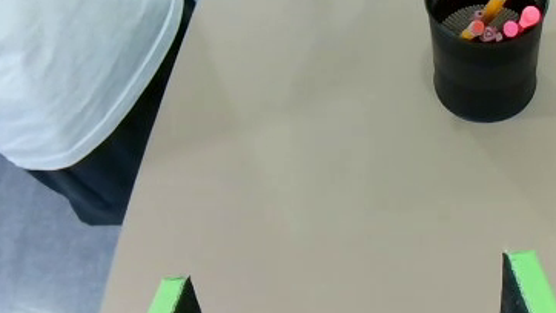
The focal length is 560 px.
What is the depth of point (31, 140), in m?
0.50
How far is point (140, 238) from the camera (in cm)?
42.8
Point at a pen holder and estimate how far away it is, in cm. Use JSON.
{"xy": [484, 80], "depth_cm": 37.0}
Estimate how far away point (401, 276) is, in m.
0.37
